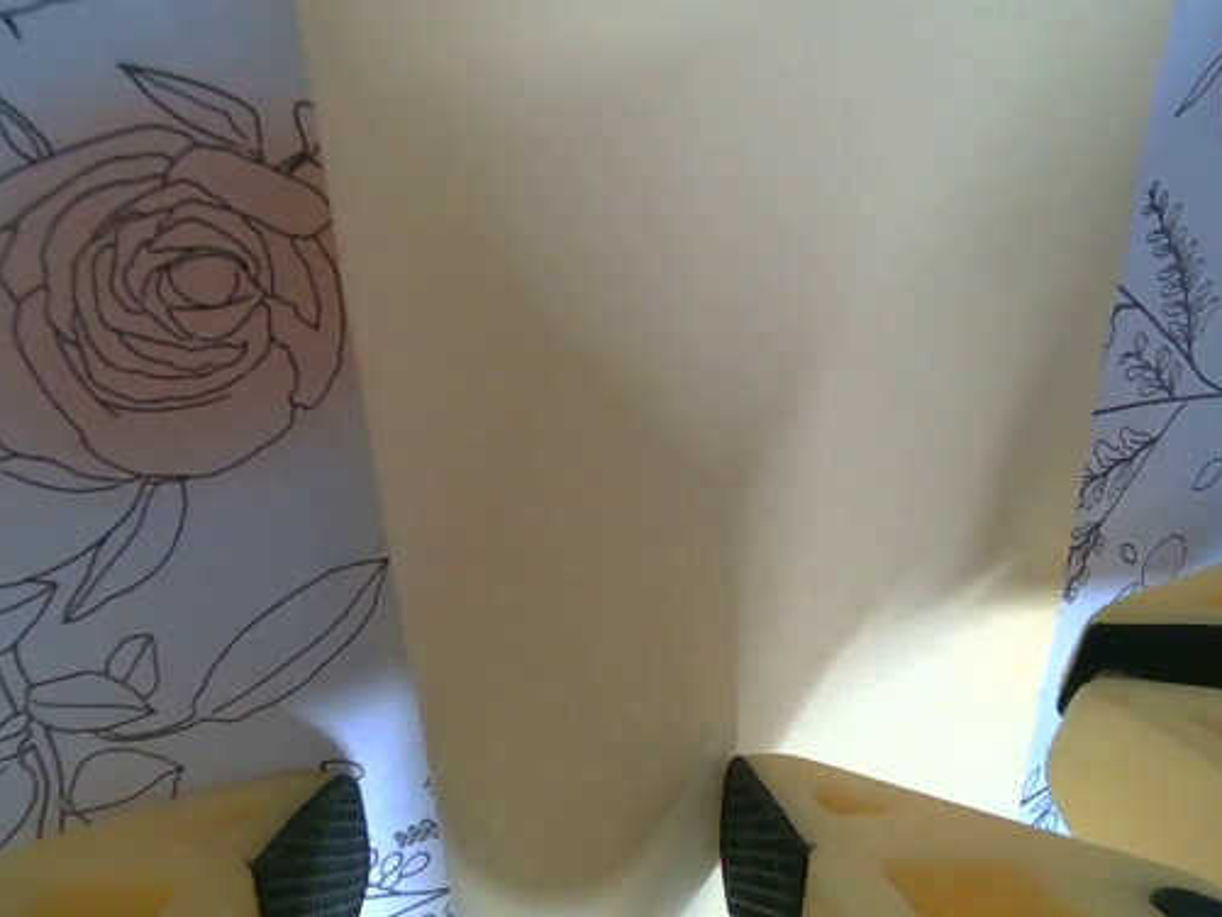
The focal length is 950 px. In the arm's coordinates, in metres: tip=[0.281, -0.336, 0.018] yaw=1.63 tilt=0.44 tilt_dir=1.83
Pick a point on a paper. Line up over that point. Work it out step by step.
Paper: pixel (57, 576)
Spot straight below the gripper: (512, 770)
Error right in the picture ~ -0.037 m
Error up in the picture ~ 0.031 m
Picture right, in the arm's axes = (cos(yaw), sin(yaw)) = (cos(1.63), sin(1.63)) = (-0.059, 0.998)
Picture up, in the arm's axes = (-sin(yaw), cos(yaw)) = (-0.998, -0.059)
Move = error right * picture right + error up * picture up = -0.037 * (-0.059, 0.998) + 0.031 * (-0.998, -0.059) = (-0.029, -0.039) m
Goal = tip + move = (0.281, -0.336) + (-0.029, -0.039) = (0.252, -0.375) m
Distance to move = sqrt((-0.029)**2 + (-0.039)**2) = 0.049 m
Lined up to begin with (within 0.02 m)? 0.049 >= 0.02, so no
